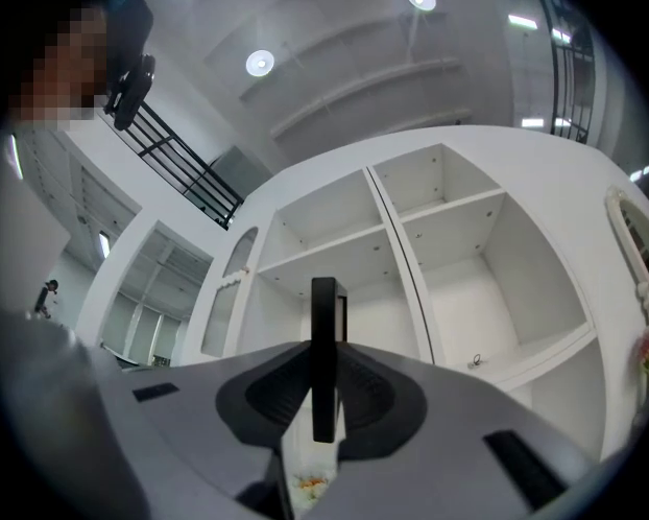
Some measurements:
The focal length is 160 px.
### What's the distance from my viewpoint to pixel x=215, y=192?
approximately 2.22 meters

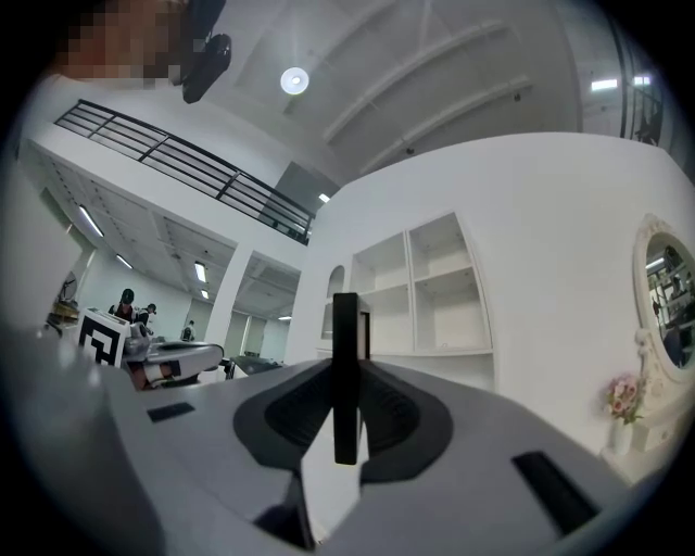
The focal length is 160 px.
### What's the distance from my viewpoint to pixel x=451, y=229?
approximately 0.77 meters

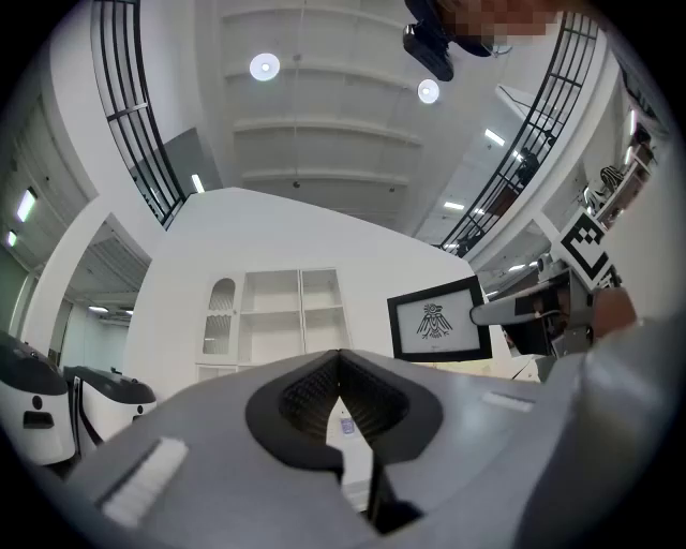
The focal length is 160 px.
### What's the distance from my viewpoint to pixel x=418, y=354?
approximately 0.23 meters

